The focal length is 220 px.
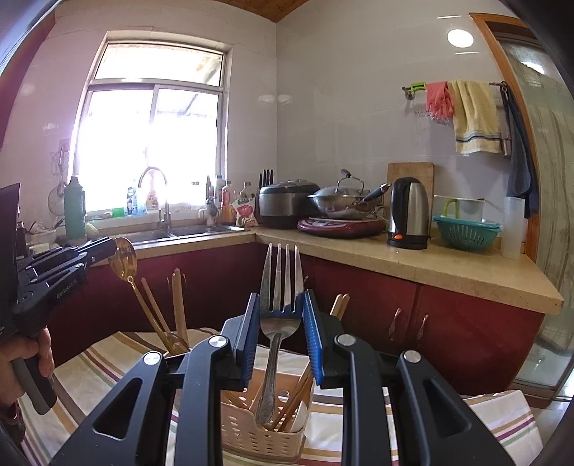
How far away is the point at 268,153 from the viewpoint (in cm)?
165.3

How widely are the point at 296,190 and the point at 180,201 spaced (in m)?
0.820

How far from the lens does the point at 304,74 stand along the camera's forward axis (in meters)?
1.308

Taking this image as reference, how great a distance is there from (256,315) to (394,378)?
6.7 centimetres

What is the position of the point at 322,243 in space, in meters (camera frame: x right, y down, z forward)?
(0.143, -0.007, 0.734)

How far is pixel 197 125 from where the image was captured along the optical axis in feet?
4.487

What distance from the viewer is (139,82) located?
96.6cm

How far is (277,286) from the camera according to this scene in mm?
120

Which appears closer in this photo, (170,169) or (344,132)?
(344,132)

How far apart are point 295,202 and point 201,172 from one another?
0.813 meters

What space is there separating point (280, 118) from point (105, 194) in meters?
1.441

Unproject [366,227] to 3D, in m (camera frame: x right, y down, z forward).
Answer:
(0.340, -0.072, 0.821)

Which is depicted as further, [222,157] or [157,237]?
[222,157]

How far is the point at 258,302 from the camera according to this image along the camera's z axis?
0.113 m

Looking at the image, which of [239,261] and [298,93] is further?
[298,93]

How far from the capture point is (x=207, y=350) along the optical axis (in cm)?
7.0

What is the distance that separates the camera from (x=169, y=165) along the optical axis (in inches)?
50.75

